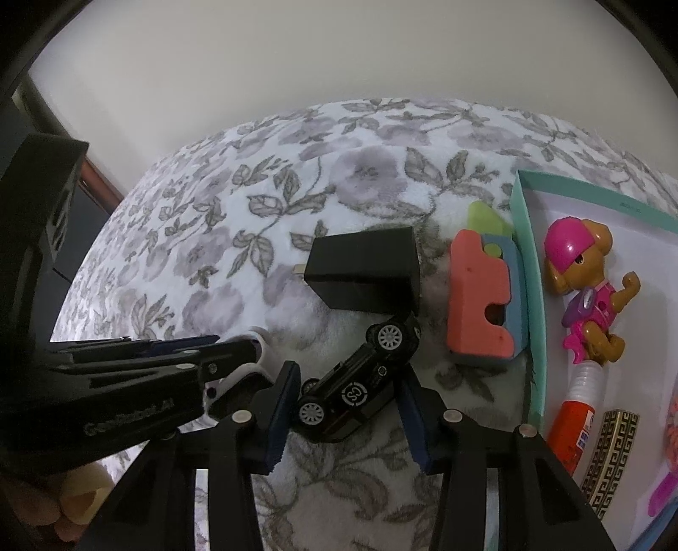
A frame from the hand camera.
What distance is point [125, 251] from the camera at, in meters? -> About 0.305 meters
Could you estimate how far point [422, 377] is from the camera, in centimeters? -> About 12.2 centimeters
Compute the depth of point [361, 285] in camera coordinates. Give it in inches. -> About 4.6 inches
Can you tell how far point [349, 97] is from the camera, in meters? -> About 0.310 meters
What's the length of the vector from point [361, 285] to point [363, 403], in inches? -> About 2.0 inches
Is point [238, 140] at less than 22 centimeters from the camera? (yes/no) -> No
